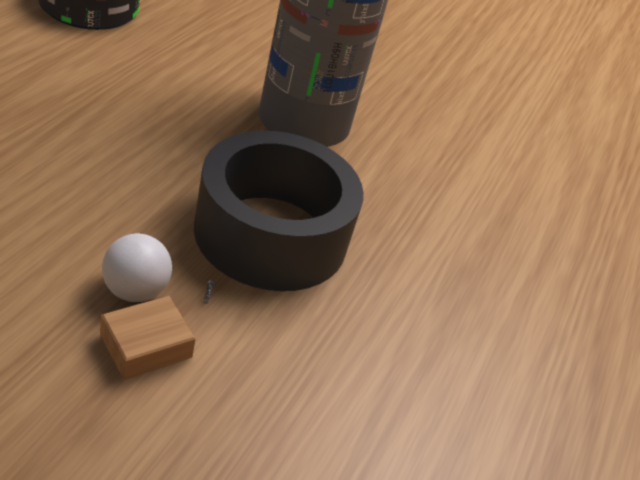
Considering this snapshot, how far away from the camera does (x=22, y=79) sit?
0.623 meters

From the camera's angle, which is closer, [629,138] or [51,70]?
[51,70]

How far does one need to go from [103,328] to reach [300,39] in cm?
25.3

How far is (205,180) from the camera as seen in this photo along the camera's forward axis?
0.506m

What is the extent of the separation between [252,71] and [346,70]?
131 mm

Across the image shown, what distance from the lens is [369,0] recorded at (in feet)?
1.846

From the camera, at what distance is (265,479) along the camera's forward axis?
41.9cm

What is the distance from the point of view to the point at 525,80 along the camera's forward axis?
0.796 m

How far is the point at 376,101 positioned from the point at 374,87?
0.022 metres

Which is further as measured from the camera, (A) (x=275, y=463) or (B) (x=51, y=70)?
(B) (x=51, y=70)

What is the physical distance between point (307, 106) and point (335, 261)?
144 mm

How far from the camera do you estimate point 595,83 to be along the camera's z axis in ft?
2.700

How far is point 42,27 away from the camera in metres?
0.682

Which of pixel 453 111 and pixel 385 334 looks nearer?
pixel 385 334

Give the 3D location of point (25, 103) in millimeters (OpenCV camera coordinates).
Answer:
(-215, -100, 603)

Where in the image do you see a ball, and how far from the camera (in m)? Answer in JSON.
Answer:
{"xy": [136, 267], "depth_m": 0.460}

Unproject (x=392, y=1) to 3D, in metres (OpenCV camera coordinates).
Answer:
(0.076, -0.249, 0.861)

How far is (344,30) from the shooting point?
57.2 centimetres
